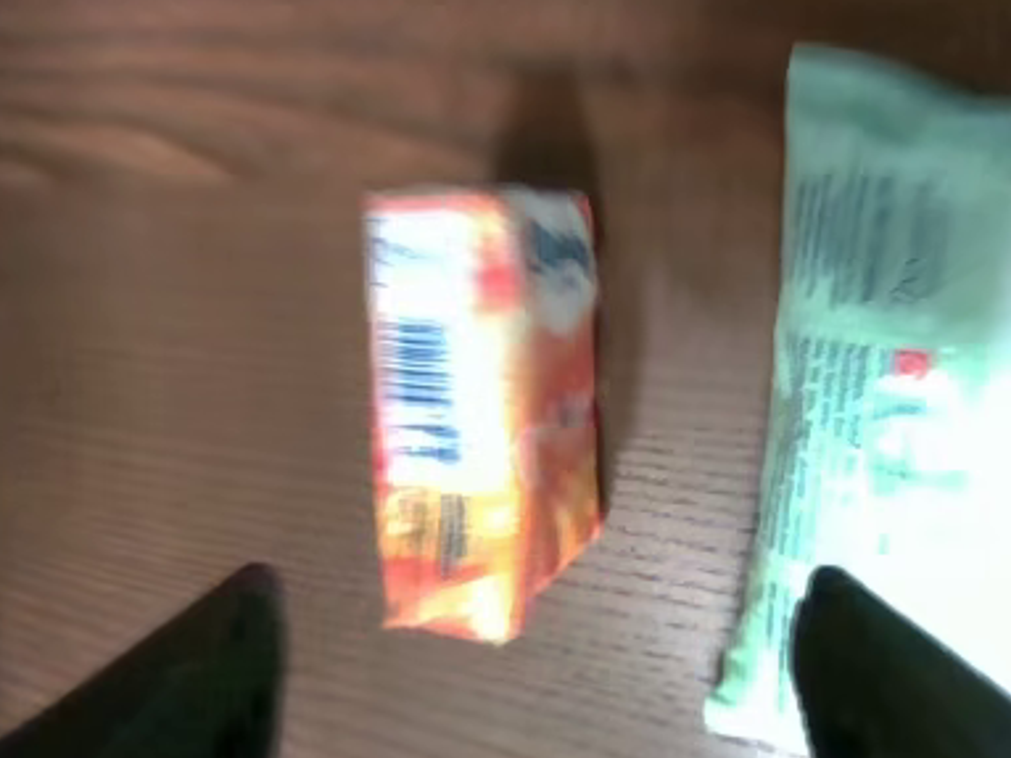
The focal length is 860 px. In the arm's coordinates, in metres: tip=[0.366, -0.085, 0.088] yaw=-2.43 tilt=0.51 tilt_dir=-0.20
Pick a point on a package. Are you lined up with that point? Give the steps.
Package: at (481, 254)
Where the gripper would land: (665, 449)
Error right in the image ≈ -0.019 m
Error up in the image ≈ 0.040 m
Image right, in the arm's axes = (cos(yaw), sin(yaw)) = (cos(-2.43), sin(-2.43)) = (-0.757, -0.653)
Image up, in the arm's axes = (-sin(yaw), cos(yaw)) = (0.653, -0.757)
Move = error right × image right + error up × image up = -0.019 × (-0.757, -0.653) + 0.040 × (0.653, -0.757) = (0.041, -0.018) m
Target = tip + move = (0.366, -0.085) + (0.041, -0.018) = (0.407, -0.103) m
Distance to move = √(0.041² + (-0.018)²) = 0.045 m
Lined up (within 0.02 m)? 0.045 ≥ 0.02, so no
